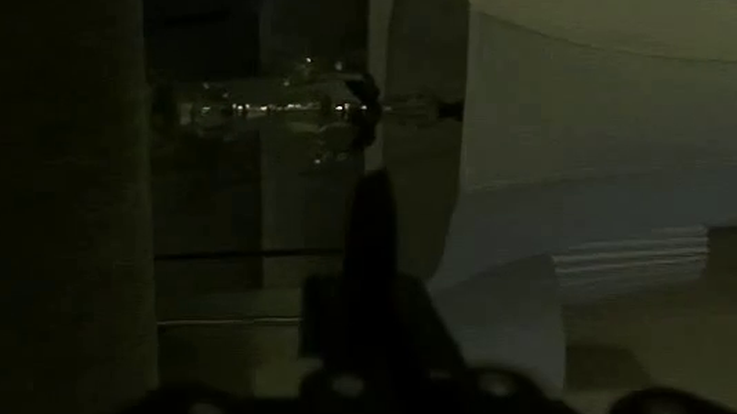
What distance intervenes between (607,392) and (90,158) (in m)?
1.624

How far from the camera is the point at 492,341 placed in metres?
1.248

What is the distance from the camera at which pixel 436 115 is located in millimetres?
1094

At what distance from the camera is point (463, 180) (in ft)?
3.375

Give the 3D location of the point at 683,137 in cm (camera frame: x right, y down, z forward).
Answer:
(32.1, -7.2, 114.9)

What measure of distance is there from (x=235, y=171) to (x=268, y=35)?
26.9 centimetres

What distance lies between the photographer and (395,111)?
3.999ft

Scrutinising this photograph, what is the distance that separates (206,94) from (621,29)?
445 millimetres

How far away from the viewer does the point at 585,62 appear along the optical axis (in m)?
1.073

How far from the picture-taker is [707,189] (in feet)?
4.055

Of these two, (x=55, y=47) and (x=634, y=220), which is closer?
(x=55, y=47)

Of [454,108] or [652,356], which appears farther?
[652,356]

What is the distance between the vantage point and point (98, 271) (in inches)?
18.34

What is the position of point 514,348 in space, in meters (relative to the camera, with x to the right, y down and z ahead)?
(0.167, 0.169, 1.261)

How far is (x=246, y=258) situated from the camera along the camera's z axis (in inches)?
75.31

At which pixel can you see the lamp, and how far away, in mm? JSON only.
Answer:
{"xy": [607, 72], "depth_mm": 1085}

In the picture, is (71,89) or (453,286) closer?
(71,89)

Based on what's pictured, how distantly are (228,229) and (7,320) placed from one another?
1536 mm
